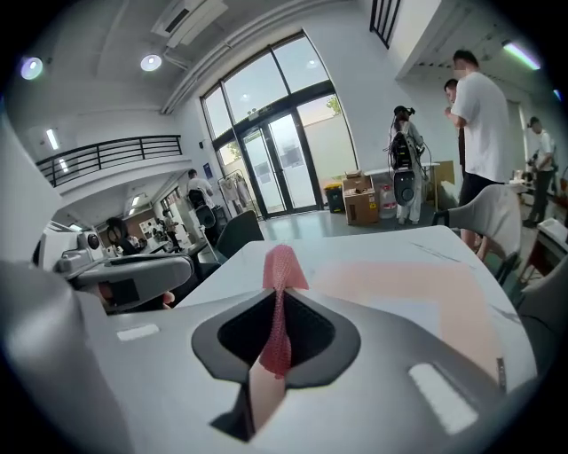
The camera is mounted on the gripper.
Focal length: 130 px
- How far into the scene is pixel column 217, row 152, counting from the camera?
- It's about 11 ft away.
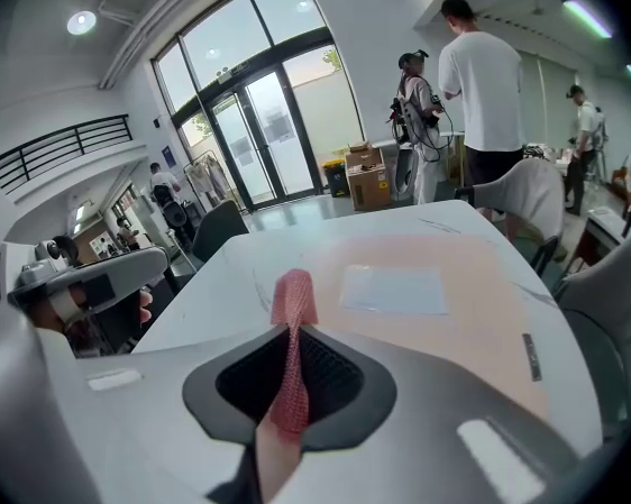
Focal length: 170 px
- How far into the scene is pixel column 276, row 138, counting from the camera?
- It's about 8 ft away.
